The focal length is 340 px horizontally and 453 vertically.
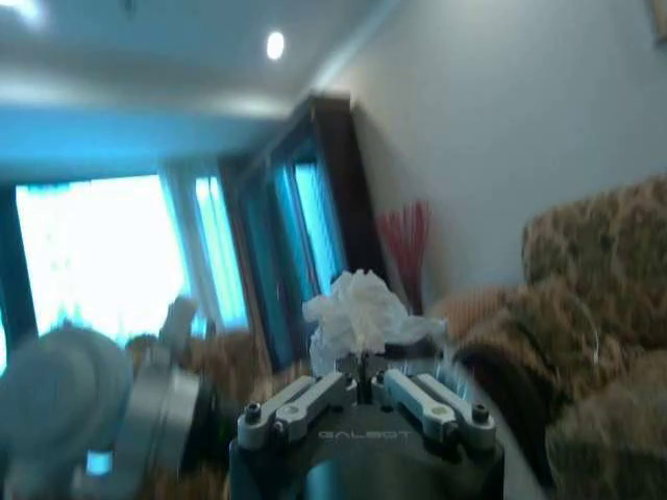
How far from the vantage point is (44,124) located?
2.262 meters

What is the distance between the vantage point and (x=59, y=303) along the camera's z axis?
2.893m

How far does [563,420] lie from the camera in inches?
43.86

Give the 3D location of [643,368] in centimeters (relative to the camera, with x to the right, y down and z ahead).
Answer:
(109.3, 29.8, 119.6)

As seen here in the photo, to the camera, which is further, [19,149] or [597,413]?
[19,149]

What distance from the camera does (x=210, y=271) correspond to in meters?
3.650

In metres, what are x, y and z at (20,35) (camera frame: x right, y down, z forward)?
(-1.929, -1.011, 2.058)

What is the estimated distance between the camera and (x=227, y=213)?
12.549 feet

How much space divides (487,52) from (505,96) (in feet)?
0.773

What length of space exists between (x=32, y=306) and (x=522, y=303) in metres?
3.549

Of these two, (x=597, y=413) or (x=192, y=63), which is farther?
(x=192, y=63)

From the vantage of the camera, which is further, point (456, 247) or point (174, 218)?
point (174, 218)

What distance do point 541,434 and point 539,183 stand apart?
112.0 cm

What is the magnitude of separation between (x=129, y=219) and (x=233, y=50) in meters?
1.667

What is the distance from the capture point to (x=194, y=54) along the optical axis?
2.625 m

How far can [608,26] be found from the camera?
5.162 feet

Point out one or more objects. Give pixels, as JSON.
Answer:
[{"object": "tissue", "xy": [362, 309]}]

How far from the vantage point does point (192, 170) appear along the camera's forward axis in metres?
3.647
